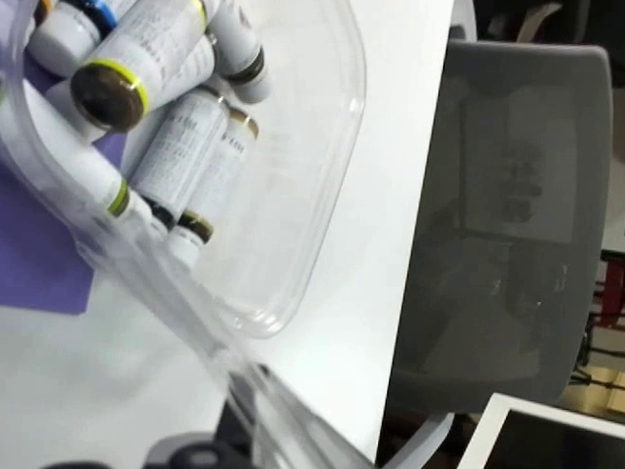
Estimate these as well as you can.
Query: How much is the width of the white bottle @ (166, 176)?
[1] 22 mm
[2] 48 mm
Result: 1
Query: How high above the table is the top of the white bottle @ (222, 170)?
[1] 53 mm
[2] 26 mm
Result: 2
